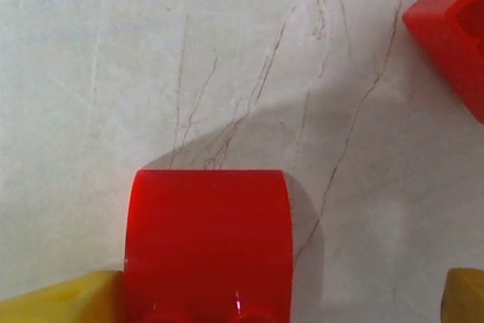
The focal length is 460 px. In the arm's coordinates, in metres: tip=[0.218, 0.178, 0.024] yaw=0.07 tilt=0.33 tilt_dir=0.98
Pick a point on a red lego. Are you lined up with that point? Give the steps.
Red lego: at (209, 236)
Where the gripper would land: (286, 297)
Offset right in the picture ≈ -0.015 m
Offset up in the picture ≈ 0.019 m
Picture right, in the arm's axes = (cos(yaw), sin(yaw)) = (cos(0.07), sin(0.07)) = (0.998, 0.070)
Picture up, in the arm's axes = (-sin(yaw), cos(yaw)) = (-0.070, 0.998)
Move = offset right × picture right + offset up × picture up = -0.015 × (0.998, 0.070) + 0.019 × (-0.070, 0.998) = (-0.016, 0.018) m
Target = tip + move = (0.218, 0.178) + (-0.016, 0.018) = (0.202, 0.196) m
Distance to move = √((-0.016)² + 0.018²) = 0.024 m
Lined up (within 0.02 m)? 0.024 ≥ 0.02, so no
